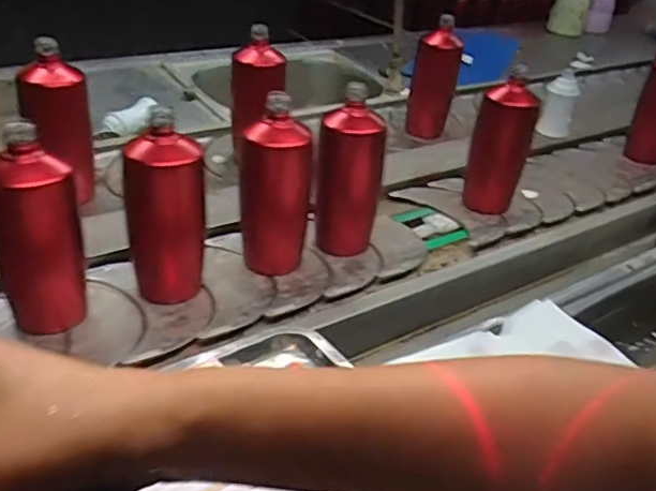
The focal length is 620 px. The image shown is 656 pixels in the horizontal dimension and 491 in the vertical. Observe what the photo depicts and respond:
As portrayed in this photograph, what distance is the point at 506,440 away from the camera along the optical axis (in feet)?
0.85

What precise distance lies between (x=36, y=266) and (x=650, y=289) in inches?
30.13

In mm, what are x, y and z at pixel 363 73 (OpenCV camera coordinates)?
(90, -432, 1547)

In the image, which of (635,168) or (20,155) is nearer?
(20,155)

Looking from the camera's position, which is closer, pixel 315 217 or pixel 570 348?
pixel 570 348

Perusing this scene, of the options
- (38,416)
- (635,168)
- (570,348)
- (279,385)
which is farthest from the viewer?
(635,168)

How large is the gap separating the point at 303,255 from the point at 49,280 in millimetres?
300

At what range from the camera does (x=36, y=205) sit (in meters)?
0.56

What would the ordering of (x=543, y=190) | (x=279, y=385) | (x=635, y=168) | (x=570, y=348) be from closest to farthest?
1. (x=279, y=385)
2. (x=570, y=348)
3. (x=543, y=190)
4. (x=635, y=168)

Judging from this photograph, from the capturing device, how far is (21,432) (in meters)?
0.22

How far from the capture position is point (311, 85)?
5.259 ft

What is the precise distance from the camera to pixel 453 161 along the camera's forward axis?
1.01 metres

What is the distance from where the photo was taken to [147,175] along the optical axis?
61.2cm

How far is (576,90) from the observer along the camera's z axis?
113.1 centimetres

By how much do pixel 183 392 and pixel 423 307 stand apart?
0.69 meters

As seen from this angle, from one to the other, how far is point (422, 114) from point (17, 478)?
41.73 inches

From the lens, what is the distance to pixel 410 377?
26.5 cm

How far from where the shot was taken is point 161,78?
1.37 metres

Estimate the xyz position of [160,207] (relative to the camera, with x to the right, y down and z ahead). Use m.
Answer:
(-0.170, -0.039, 0.628)

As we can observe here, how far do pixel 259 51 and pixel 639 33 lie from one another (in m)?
1.85

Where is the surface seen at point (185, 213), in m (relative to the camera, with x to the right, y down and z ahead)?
(-0.148, -0.033, 0.644)

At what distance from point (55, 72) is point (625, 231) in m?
0.83
